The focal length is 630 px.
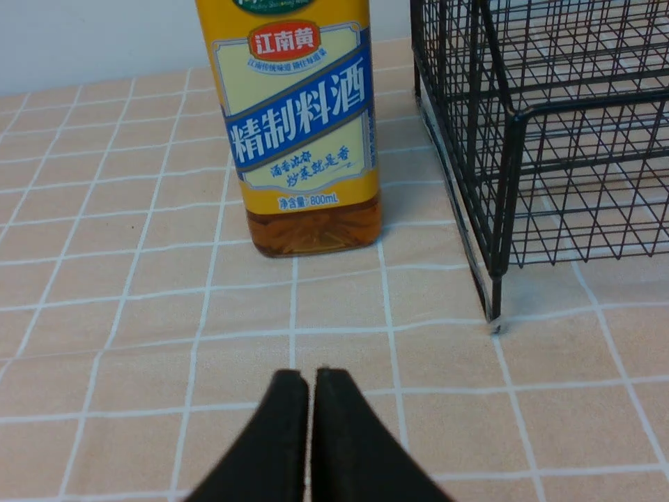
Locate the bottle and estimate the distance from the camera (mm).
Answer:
(302, 125), 304 mm

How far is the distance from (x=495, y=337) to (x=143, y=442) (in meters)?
0.17

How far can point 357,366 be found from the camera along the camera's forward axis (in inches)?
11.45

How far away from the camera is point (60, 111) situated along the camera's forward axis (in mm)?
525

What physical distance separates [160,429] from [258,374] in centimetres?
5.0

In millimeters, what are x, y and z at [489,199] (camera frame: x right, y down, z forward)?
(70, -23, 290)

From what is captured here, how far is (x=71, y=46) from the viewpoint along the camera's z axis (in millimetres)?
548

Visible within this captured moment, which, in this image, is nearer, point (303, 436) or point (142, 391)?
point (303, 436)

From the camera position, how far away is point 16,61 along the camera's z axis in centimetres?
55.2

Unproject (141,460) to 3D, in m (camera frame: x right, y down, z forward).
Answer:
(-0.081, 0.089, 0.262)

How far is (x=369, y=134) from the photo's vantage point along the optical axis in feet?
1.03

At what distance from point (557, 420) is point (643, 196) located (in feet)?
0.53

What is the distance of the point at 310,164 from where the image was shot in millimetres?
318

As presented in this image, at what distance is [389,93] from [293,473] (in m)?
0.44

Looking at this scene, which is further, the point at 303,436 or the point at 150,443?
the point at 150,443

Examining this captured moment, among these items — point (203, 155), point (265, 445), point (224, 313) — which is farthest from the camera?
point (203, 155)

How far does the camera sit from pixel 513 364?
285 millimetres

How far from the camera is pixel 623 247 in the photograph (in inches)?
13.17
